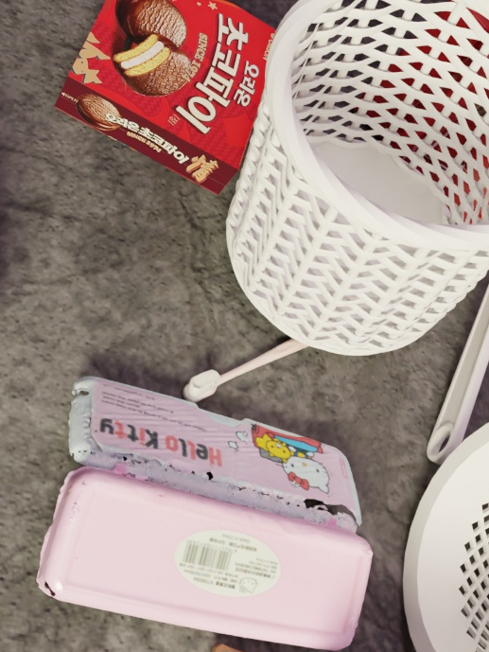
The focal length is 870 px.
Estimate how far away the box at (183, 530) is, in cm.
52.7
